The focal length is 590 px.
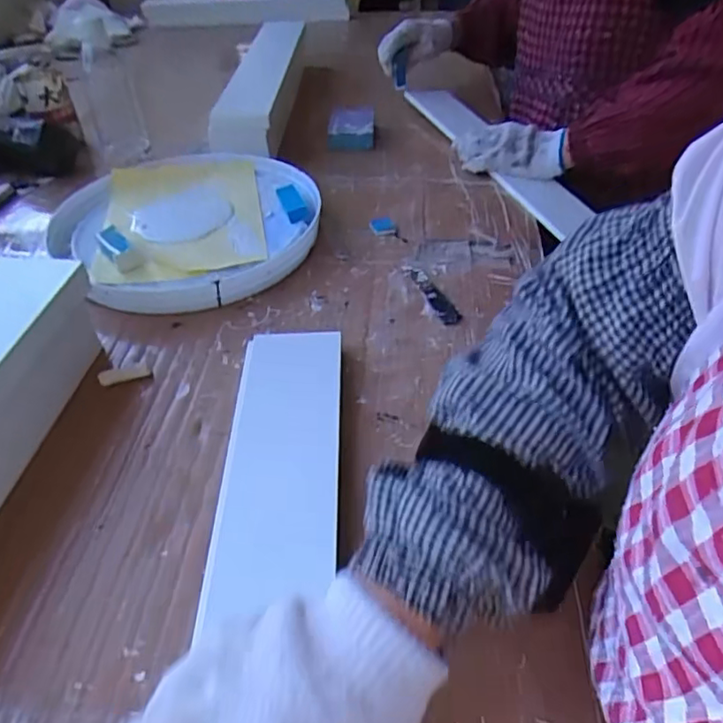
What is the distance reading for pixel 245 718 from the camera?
0.27m

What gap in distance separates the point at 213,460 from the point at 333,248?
0.32 metres

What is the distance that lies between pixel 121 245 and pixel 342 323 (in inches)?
10.41

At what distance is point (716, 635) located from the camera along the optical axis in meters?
0.18

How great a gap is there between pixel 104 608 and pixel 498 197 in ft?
2.23

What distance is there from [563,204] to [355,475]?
51.9 centimetres

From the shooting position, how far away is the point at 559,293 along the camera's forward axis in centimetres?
32.4

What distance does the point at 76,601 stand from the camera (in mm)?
394

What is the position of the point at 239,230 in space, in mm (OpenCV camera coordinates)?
(-144, -156, 703)

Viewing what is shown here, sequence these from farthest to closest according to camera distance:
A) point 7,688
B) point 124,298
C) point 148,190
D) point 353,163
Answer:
point 353,163 → point 148,190 → point 124,298 → point 7,688

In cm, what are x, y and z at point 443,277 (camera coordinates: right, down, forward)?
(9.0, -9.3, 65.2)

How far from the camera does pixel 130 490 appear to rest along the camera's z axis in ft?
1.48

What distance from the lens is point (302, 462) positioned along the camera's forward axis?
51.4 centimetres

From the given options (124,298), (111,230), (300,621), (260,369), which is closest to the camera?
(300,621)

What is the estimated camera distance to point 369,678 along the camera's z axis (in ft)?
0.87

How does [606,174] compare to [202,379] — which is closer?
[202,379]

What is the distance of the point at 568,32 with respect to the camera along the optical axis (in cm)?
85.5

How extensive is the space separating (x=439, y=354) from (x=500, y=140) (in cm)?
44.3

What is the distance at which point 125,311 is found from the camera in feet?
2.03

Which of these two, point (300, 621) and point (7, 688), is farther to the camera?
point (7, 688)

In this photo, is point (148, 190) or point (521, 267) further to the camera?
point (148, 190)

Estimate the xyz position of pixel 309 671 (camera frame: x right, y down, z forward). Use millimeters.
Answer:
(-23, 140, 267)

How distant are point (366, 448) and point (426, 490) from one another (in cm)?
17.8
